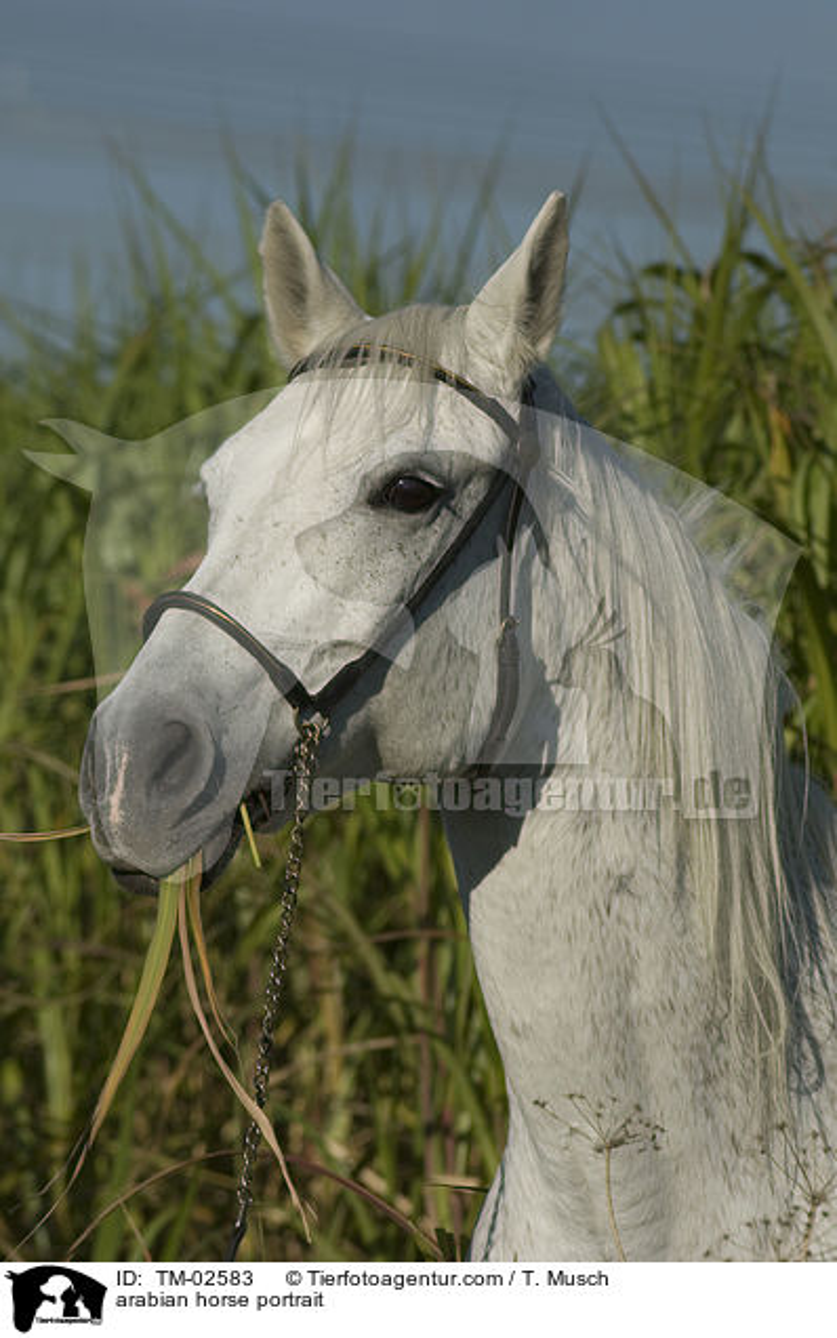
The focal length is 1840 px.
Q1. Taking depth into account, what's the distance between the leather halter at (425, 588) and the metal chain lead at (278, 956)? Tell me briefly.
A1. That's roughly 0.35 m.

Q2. Range to the leather halter at (425, 588)? Tell me briefly.
A2. Estimated at 1.64 m.

